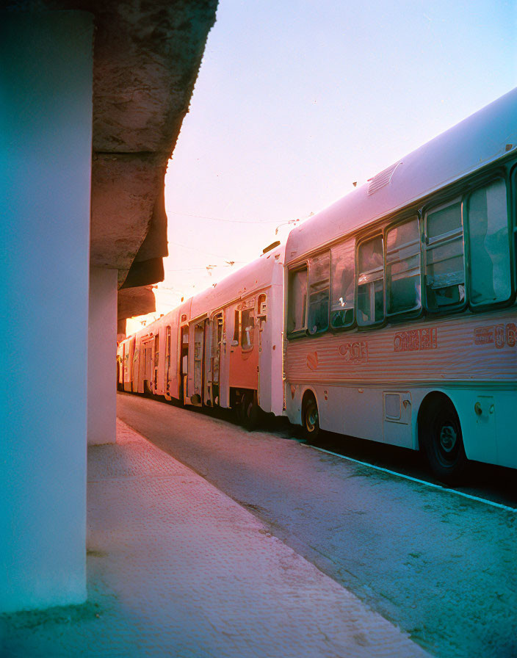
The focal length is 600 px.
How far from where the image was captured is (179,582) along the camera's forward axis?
11.9ft

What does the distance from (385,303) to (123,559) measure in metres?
4.97

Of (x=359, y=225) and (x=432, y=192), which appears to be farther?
(x=359, y=225)

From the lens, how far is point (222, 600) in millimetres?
3359

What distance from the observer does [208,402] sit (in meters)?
16.4

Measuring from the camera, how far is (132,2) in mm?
3232

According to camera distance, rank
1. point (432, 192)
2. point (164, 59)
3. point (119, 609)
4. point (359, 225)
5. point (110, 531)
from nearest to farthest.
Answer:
point (119, 609) → point (164, 59) → point (110, 531) → point (432, 192) → point (359, 225)

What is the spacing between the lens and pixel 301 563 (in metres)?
4.08

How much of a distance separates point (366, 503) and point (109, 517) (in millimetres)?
2584

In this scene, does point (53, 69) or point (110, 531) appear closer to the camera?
point (53, 69)

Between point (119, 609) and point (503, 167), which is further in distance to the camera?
point (503, 167)

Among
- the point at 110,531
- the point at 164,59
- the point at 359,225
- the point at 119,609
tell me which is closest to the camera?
the point at 119,609

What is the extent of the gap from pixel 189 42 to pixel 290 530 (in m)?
3.88

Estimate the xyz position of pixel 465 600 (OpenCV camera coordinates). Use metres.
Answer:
(1.27, 1.66, 3.68)

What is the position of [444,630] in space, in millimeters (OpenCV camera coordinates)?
(1008, 1632, 3262)

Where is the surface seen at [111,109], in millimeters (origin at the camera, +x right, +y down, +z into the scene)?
(-1081, -1614, 4422)

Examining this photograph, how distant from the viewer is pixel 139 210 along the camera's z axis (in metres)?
6.87

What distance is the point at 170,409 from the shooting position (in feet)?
63.8

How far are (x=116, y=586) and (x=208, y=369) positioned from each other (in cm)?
1302

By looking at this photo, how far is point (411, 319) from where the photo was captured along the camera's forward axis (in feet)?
23.9

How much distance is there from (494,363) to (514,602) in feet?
8.85

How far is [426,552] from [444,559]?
18 centimetres

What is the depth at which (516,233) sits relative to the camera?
570 cm
